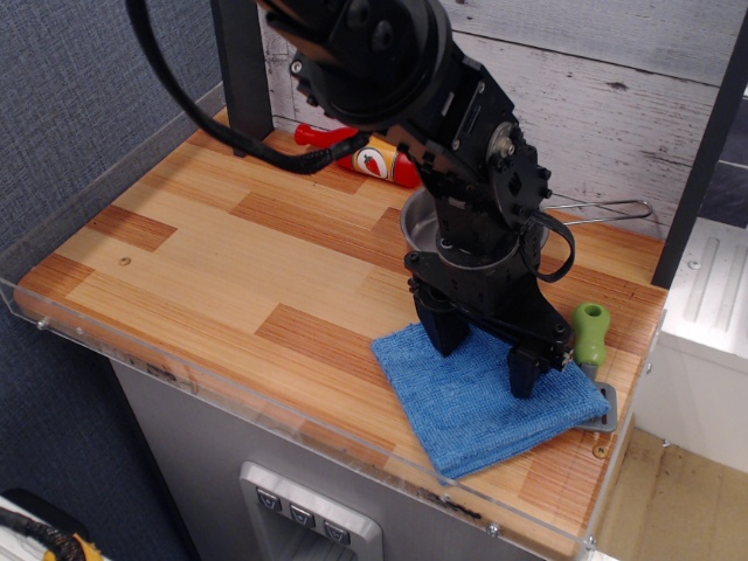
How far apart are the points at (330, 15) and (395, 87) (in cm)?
3.2
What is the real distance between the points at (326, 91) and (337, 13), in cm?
3.7
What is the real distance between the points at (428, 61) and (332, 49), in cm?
3.6
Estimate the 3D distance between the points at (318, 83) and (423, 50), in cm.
3.6
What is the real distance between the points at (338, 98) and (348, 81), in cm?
0.6
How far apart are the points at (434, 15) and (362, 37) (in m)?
0.030
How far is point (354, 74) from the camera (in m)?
0.207
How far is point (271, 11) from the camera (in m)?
0.198
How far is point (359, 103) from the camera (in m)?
0.218
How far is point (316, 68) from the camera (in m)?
0.226
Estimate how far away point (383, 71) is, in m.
0.210
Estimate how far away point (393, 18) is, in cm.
20.2
